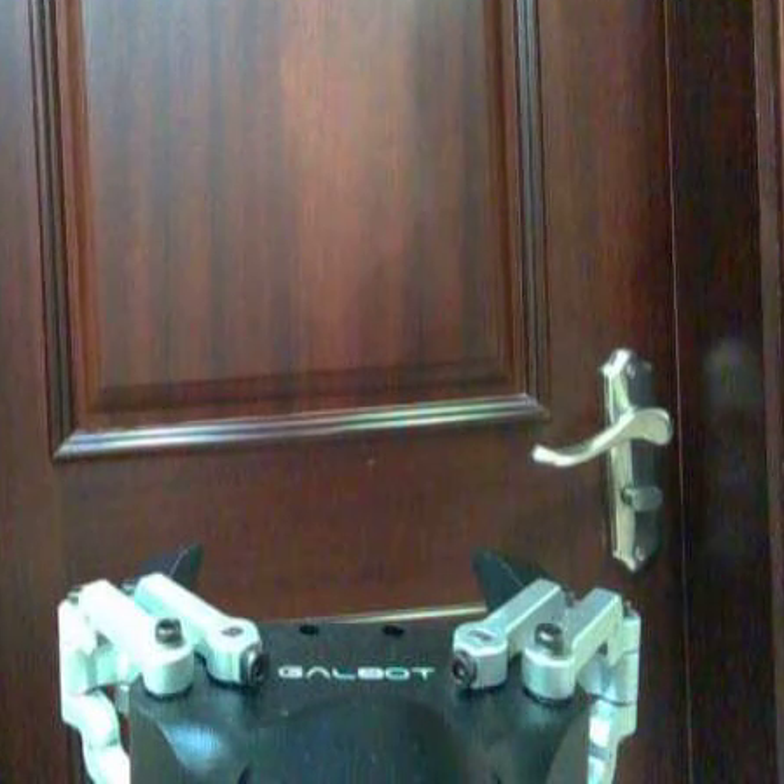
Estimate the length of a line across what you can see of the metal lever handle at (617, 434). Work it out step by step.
Physical size ≈ 12.0 cm
Opposite edges: (531, 455), (670, 422)
Size in pixels = √((670 - 531)² + (455 - 422)²) = 143 px
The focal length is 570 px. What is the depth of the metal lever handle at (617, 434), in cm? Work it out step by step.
Depth = focal length · physical size / size in pixels = 570 · 12.0 / 143 = 47.8 cm
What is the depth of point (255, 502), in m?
0.54
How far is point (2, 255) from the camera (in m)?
0.54
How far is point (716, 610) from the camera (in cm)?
49.6
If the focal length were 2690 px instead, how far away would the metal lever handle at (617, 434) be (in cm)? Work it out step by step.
Depth = focal length · physical size / size in pixels = 2690 · 12.0 / 143 = 225.7 cm
